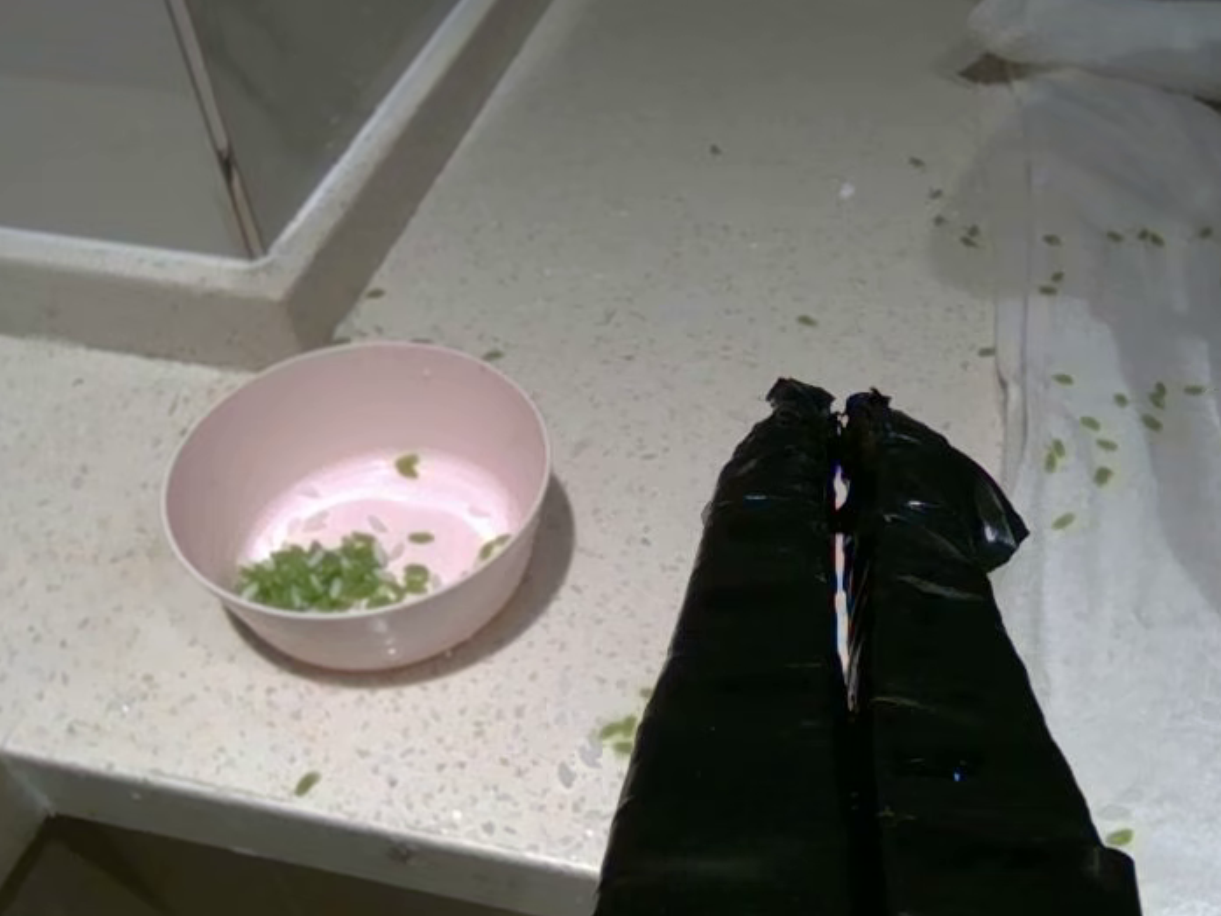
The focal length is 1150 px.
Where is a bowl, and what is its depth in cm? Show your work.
Location: (367, 463)
Endpoints: (242, 623), (495, 370)
Size in pixels = √((495 − 242)² + (623 − 370)²) = 358 px
Physical size ≈ 11.8 cm
Depth = focal length × physical size / size in pixels = 1150 × 11.8 / 358 = 37.9 cm
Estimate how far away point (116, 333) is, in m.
0.446
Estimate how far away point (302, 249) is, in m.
0.439
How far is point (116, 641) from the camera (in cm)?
36.6
